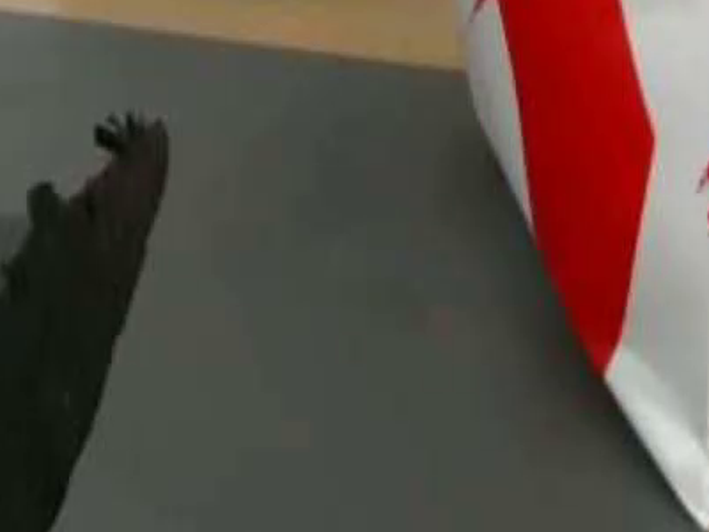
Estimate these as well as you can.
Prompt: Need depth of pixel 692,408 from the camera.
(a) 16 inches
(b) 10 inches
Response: b

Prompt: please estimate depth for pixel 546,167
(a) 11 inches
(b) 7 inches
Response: a

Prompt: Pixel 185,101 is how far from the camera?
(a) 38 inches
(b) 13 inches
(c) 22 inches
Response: c

